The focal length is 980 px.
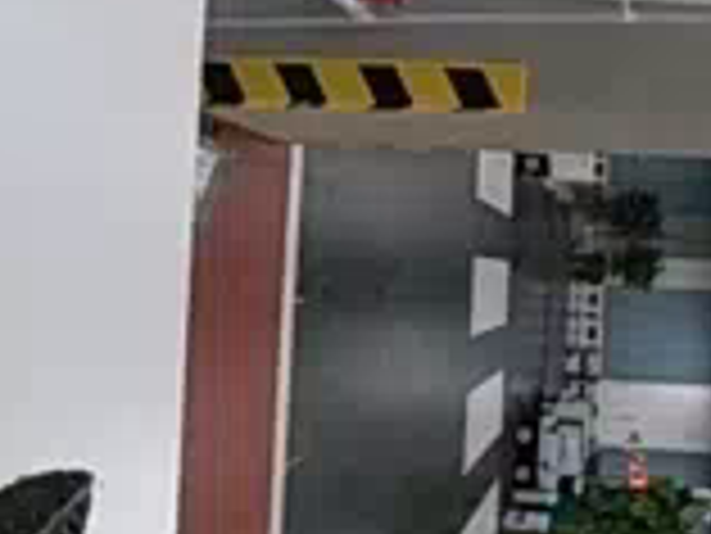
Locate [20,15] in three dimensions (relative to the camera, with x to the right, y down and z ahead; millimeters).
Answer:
(-119, -91, 365)

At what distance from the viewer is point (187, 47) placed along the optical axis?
0.487 metres

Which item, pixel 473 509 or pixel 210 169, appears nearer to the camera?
pixel 210 169

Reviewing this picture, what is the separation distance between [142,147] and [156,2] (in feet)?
0.219

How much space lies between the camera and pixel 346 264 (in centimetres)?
367.3

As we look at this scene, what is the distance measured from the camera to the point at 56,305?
0.401m

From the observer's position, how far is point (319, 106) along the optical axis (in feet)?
7.065

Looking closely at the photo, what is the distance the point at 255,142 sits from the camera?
2.761 meters

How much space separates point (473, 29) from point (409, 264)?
2.716 metres

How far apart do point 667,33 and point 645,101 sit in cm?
14.5

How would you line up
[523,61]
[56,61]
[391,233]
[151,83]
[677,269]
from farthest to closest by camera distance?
[677,269], [391,233], [523,61], [151,83], [56,61]

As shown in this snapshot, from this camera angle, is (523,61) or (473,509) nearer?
(523,61)

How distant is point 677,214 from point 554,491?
405.5 centimetres

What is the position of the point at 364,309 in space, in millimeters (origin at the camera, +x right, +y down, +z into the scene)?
(49, 169, 3977)

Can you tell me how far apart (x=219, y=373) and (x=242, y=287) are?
244mm

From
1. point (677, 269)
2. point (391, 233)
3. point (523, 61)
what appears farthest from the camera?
point (677, 269)

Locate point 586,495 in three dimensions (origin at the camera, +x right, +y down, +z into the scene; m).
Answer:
(2.182, 2.149, 9.126)

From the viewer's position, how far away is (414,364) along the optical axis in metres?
4.867

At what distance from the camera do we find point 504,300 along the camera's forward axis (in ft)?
26.038

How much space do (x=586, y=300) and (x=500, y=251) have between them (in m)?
4.336

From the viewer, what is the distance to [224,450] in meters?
2.722

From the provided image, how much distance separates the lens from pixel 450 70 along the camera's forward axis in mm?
2039

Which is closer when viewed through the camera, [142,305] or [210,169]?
[142,305]
